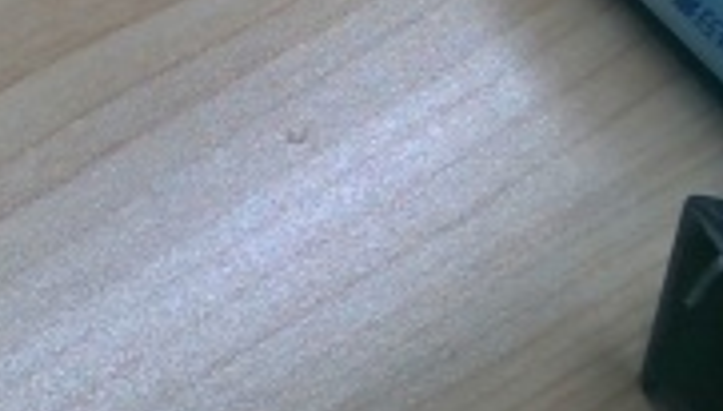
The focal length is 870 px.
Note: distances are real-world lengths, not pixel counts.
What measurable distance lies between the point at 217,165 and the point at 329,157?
0.014 meters

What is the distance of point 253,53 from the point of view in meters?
0.116

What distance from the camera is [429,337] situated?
4.18 inches

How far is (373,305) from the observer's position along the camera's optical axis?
0.348 feet

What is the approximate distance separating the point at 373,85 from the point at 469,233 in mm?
23

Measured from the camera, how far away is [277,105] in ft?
0.374

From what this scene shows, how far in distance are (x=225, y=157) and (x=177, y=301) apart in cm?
2.0

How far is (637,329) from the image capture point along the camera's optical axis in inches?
4.44

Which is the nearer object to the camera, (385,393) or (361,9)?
(385,393)

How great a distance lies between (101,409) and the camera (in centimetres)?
9.3

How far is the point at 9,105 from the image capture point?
0.346 feet

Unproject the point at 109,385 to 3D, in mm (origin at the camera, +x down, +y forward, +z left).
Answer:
(20, 95, 28)

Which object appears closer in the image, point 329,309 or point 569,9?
point 329,309

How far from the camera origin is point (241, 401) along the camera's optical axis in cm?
9.8

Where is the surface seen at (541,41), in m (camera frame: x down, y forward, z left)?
(-0.022, 0.127, -0.023)

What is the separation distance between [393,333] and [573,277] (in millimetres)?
24

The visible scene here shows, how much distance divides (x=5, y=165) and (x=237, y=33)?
0.036 metres

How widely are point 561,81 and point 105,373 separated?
0.072 m

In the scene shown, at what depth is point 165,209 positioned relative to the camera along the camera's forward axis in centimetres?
10.5

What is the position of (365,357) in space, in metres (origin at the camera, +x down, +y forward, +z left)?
(0.018, 0.103, 0.000)
